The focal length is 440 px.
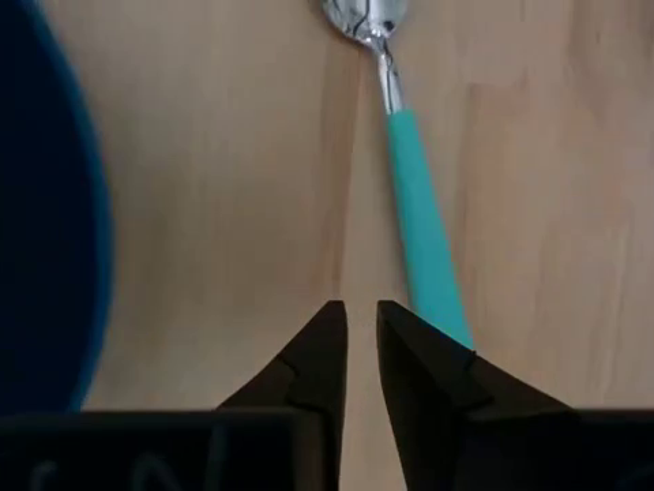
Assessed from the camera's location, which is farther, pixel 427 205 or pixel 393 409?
pixel 427 205

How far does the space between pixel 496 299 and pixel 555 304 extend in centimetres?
2.9

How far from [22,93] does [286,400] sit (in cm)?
8.7

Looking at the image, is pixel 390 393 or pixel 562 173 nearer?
pixel 390 393

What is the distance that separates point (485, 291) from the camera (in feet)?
0.58

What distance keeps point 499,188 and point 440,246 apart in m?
0.03

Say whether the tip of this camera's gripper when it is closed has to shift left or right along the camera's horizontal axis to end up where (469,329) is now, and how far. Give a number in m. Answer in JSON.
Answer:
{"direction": "right", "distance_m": 0.048}

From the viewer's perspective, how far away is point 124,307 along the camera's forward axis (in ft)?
0.46

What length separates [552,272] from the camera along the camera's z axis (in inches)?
7.29

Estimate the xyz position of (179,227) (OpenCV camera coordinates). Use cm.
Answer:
(-4.8, -0.6, 14.3)

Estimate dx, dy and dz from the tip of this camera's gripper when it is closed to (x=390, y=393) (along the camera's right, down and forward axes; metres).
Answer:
(0.004, 0.011, -0.017)

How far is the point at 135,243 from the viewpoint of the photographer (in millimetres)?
140

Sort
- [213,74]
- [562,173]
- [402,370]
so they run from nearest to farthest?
[402,370] < [213,74] < [562,173]

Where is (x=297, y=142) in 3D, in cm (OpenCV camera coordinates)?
(-1.0, -3.5, 15.1)

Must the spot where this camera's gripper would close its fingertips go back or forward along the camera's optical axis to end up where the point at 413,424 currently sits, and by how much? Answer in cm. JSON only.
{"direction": "back", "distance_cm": 3.0}

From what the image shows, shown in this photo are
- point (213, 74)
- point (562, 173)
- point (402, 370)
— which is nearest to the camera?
point (402, 370)

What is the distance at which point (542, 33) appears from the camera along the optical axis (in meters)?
0.17

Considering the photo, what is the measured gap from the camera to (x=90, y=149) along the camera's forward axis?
0.332 ft

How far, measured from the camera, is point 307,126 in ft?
0.50

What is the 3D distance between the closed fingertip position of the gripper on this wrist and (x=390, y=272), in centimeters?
5.8

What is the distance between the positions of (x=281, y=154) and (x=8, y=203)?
8.1 centimetres

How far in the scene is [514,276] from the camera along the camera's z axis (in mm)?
180

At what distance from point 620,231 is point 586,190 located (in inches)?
1.04

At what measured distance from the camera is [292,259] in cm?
15.5

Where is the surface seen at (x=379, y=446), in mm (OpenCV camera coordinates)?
(20, 78, 171)

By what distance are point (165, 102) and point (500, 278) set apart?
14.0 centimetres

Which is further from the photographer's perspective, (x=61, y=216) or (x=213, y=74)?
(x=213, y=74)
